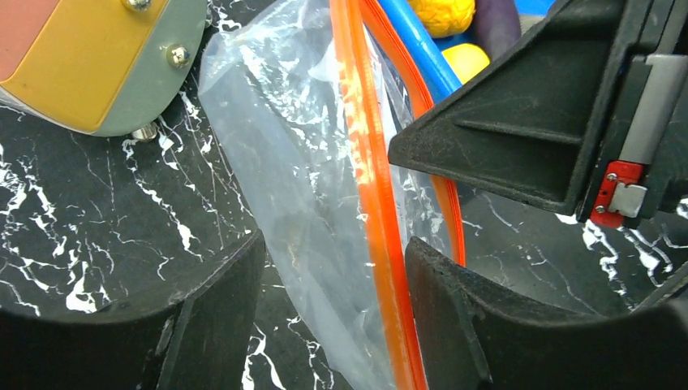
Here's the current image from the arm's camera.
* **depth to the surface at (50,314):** 35.7 cm
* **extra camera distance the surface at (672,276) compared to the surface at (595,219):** 24.8 cm
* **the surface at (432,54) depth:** 27.1 cm
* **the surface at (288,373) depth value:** 34.3 cm
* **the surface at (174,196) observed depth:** 38.1 cm
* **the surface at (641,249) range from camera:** 36.1 cm
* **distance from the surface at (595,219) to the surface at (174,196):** 37.6 cm
